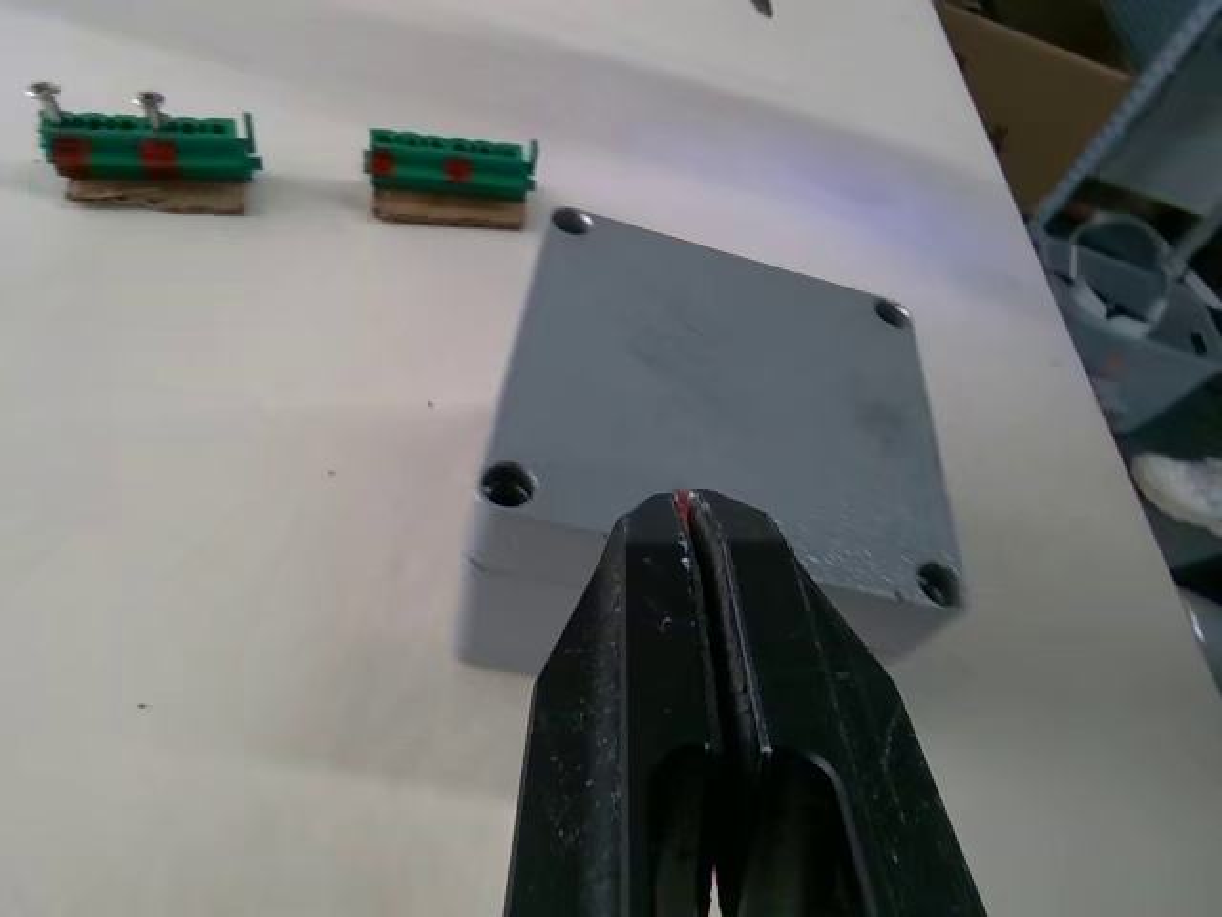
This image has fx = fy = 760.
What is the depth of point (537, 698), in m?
0.067
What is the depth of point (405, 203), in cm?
21.4
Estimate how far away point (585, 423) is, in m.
0.117
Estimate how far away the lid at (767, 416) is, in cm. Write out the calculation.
Real size ≈ 7.6 cm
Edge pixels: (513, 355), (938, 457)
Size in the image = sqrt((938 - 513)^2 + (457 - 355)^2) = 437 px
Depth = focal length * real size / size in the image = 760 * 7.6 / 437 = 13.2 cm
